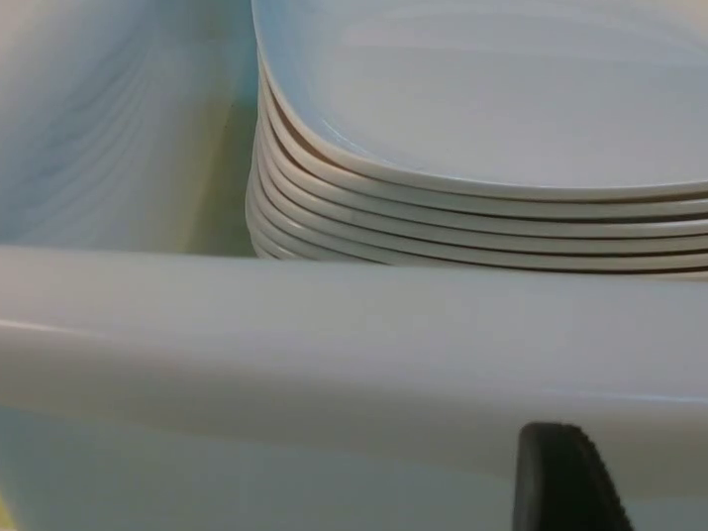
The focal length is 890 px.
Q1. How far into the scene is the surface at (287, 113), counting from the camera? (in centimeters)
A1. It's about 30.5 cm away.

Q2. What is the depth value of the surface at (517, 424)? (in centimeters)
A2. That's 12.6 cm.

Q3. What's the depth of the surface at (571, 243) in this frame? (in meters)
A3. Depth: 0.298 m.

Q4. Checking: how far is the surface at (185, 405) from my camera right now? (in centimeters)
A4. Looks like 13.5 cm.

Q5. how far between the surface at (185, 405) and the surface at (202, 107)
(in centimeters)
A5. I'd say 29.7 cm.

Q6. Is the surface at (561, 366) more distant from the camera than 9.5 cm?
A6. Yes.

